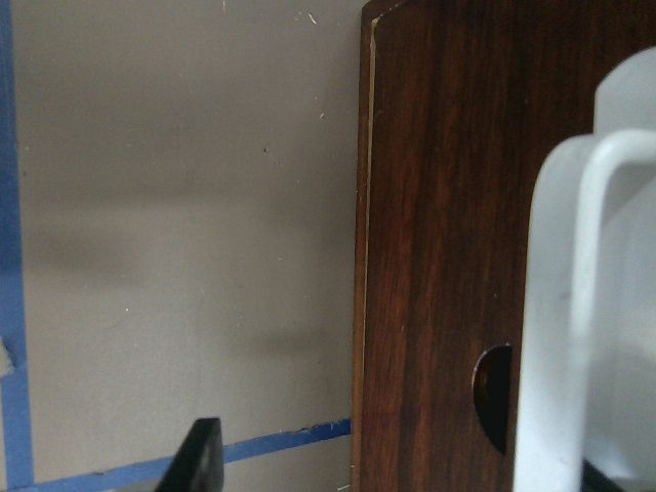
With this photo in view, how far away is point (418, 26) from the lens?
21.0 cm

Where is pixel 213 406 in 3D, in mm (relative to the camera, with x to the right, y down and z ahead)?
(-60, 82, 236)

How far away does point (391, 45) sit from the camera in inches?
9.03

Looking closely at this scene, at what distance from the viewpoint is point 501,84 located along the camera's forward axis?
0.167 m

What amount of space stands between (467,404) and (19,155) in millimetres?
205

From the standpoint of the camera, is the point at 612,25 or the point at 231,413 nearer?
the point at 612,25

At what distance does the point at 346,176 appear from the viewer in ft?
0.849

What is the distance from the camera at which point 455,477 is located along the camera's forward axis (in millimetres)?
191

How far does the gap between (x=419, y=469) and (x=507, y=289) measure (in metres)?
0.100

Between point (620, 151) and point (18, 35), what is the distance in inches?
8.48

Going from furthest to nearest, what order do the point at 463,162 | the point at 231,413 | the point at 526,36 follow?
the point at 231,413
the point at 463,162
the point at 526,36

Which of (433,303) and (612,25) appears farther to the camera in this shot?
(433,303)

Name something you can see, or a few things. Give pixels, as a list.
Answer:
- handle (496, 395)

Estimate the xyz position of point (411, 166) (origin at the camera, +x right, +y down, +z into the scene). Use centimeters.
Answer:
(3.5, -3.5, 21.5)

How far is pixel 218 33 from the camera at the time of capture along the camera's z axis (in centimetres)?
22.1

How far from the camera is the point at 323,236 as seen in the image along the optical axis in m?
0.256

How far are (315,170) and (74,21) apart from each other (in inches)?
4.89

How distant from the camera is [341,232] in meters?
0.260
